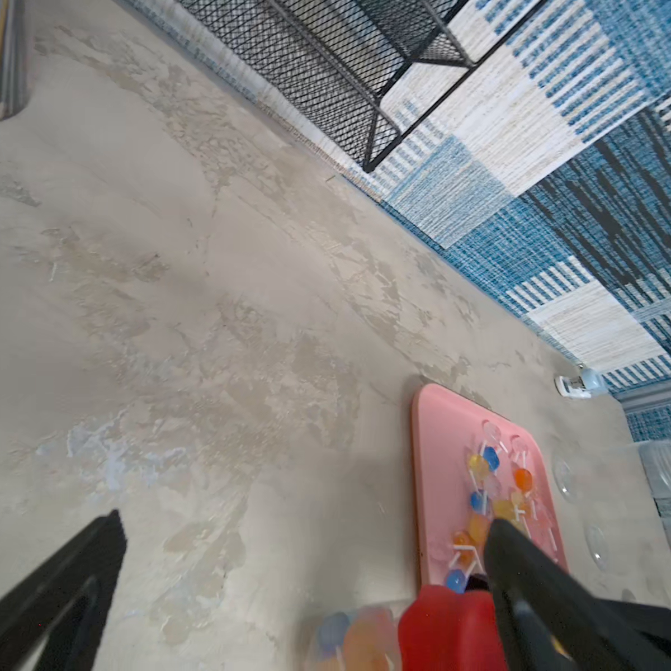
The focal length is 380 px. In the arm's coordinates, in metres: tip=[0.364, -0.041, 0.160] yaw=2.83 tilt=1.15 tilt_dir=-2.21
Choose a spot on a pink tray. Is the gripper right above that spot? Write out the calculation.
Pink tray: at (447, 417)
Going straight down, the gripper lands at: (145, 563)
Offset right in the picture ≈ 0.270 m
Offset up in the picture ≈ 0.125 m
Picture right, in the arm's axes = (cos(yaw), sin(yaw)) = (cos(2.83), sin(2.83)) = (-0.952, 0.307)
Picture up, in the arm's axes = (-sin(yaw), cos(yaw)) = (-0.307, -0.952)
Move = offset right × picture right + offset up × picture up = 0.270 × (-0.952, 0.307) + 0.125 × (-0.307, -0.952) = (-0.295, -0.036) m
New position = tip + move = (0.364, -0.041) + (-0.295, -0.036) = (0.069, -0.077) m
Length of the move = √((-0.295)² + (-0.036)²) = 0.297 m
Lined up (within 0.02 m)? 0.297 ≥ 0.02, so no
